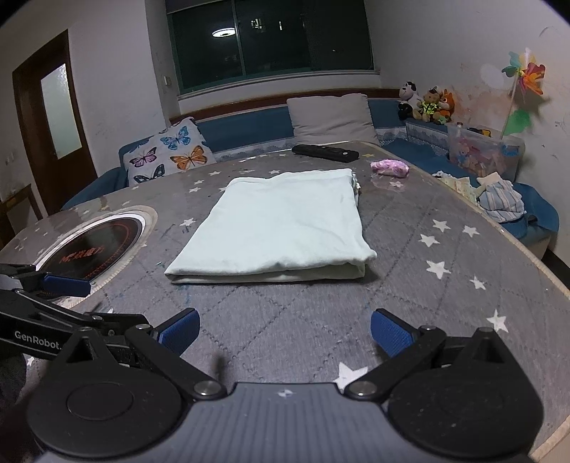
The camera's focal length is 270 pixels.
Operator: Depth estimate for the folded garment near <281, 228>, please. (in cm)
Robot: 24.4 centimeters
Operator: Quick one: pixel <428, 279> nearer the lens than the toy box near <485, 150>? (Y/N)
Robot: Y
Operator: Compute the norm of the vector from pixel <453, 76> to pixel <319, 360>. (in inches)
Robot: 78.6 inches
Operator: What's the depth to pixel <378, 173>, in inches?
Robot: 16.6 inches
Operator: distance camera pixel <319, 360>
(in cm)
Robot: 15.6 centimeters
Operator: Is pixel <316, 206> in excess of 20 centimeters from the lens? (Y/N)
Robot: Y
